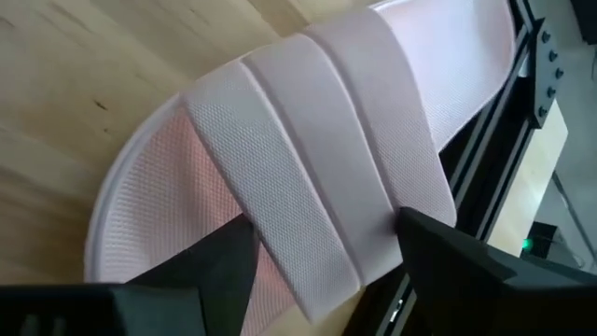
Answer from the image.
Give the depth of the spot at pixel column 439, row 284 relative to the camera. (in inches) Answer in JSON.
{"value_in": 3.1}

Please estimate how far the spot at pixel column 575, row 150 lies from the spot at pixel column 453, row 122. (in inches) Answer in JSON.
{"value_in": 131.3}

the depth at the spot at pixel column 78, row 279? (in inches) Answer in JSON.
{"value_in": 4.3}

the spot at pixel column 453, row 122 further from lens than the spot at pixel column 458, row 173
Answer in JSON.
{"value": false}

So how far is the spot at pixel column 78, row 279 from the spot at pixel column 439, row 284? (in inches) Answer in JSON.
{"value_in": 4.8}

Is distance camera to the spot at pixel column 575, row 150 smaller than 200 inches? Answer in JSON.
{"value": true}

